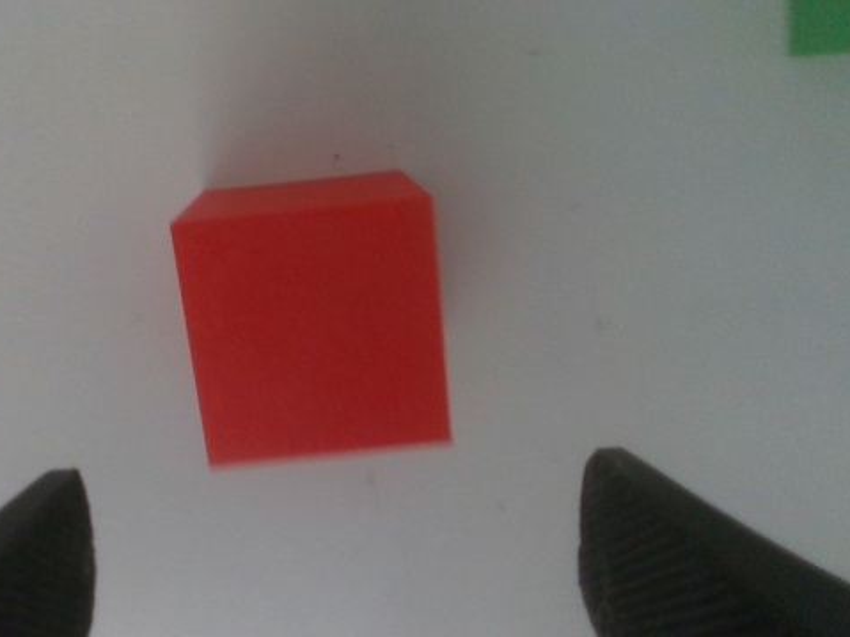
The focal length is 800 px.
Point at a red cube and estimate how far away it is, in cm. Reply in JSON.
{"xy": [314, 318], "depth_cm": 14.3}
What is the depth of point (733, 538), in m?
0.088
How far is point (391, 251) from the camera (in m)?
0.141
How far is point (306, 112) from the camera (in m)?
0.186
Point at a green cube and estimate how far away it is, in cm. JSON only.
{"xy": [833, 25], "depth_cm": 18.0}
